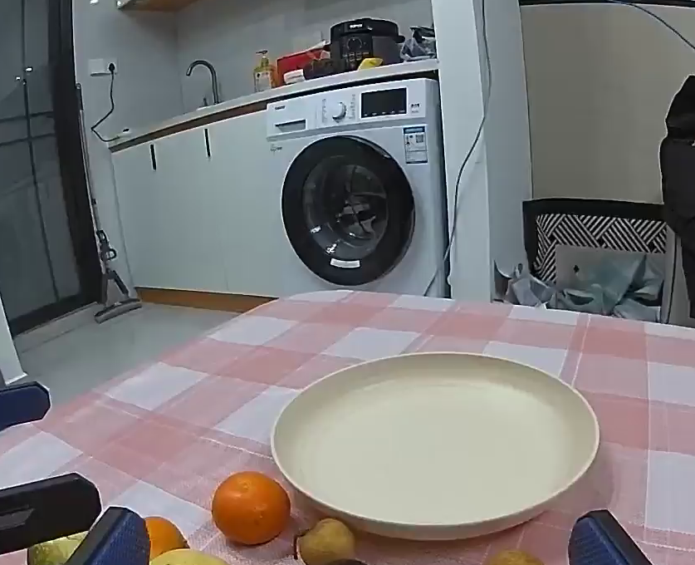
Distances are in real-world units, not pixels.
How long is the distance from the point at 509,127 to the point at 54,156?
2.13 metres

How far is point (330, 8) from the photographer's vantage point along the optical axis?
221.0 centimetres

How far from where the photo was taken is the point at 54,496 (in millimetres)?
125

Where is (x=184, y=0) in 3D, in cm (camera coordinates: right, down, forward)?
(-93.2, -169.1, 255.7)

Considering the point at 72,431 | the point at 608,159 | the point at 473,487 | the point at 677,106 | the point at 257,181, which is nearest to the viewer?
the point at 473,487

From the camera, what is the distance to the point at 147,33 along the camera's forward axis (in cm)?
260.3

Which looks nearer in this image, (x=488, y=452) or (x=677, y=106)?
(x=488, y=452)

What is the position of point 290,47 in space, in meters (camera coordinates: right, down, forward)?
(-0.287, -1.199, 2.381)

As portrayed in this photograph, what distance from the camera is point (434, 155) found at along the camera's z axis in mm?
1465

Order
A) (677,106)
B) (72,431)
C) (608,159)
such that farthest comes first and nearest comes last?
(608,159) → (677,106) → (72,431)

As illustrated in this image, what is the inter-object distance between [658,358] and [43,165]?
2664 millimetres

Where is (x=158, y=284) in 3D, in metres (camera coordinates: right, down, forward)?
(-1.009, -0.014, 2.605)

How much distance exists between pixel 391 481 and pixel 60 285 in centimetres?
258.8

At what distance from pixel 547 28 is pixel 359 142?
929 mm

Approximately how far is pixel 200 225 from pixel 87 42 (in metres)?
1.30

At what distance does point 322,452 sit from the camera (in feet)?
1.01

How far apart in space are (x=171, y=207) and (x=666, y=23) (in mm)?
2260

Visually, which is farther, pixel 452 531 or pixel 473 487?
pixel 473 487

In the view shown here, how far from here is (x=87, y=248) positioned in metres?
2.49

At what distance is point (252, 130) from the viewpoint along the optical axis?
1926 millimetres

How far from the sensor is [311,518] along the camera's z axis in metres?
0.25

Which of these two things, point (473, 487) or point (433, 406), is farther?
point (433, 406)

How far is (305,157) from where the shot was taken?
5.408ft
